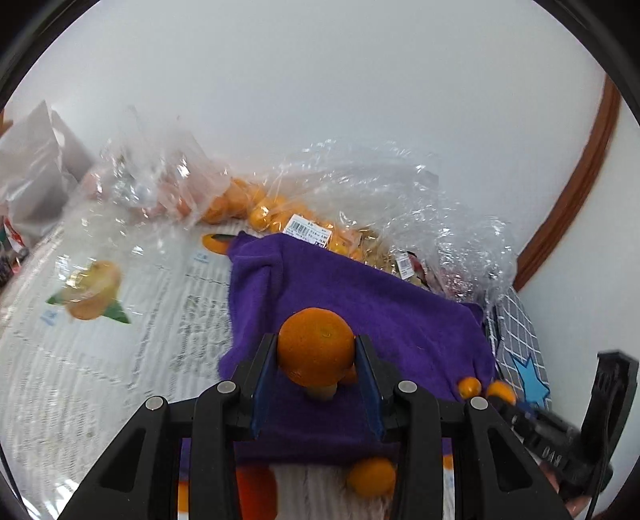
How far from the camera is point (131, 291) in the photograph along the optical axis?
0.167 m

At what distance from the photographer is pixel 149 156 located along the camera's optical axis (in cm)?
18.9

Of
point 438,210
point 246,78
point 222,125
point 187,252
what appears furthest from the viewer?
point 438,210

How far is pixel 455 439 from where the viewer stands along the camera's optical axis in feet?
0.202

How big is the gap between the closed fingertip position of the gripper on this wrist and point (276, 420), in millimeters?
71

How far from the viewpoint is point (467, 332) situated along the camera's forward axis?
1.059 feet

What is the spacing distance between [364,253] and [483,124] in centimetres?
35.3

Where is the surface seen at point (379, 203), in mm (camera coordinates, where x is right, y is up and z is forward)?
(99, 117, 366)

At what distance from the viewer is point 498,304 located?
363 mm

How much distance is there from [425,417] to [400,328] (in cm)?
23.5

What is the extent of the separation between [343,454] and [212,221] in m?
0.276

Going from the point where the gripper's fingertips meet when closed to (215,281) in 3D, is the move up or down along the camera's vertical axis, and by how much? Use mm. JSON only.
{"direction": "up", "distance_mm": 31}

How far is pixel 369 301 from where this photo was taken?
29.8cm

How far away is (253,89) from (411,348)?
15.99 inches

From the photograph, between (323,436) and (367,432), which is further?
(367,432)

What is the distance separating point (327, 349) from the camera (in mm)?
107

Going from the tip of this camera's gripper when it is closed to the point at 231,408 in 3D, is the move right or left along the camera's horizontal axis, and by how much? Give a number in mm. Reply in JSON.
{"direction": "left", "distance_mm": 28}

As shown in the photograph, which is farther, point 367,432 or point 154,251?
point 154,251

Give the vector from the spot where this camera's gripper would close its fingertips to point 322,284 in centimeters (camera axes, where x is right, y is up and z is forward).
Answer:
(0.7, 2.7, 14.6)

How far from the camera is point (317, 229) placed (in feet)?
1.044

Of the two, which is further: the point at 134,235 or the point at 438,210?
the point at 438,210

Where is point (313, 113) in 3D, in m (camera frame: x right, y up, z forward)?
(-0.004, 0.241, 0.303)

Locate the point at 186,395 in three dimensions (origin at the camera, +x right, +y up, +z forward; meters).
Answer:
(-0.088, -0.080, 0.136)

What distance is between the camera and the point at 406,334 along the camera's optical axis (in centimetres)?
28.1

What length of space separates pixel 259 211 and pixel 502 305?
0.461 metres

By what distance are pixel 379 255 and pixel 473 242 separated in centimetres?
17.7

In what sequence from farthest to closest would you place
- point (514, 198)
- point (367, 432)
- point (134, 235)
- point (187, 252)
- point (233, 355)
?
point (514, 198), point (187, 252), point (134, 235), point (367, 432), point (233, 355)
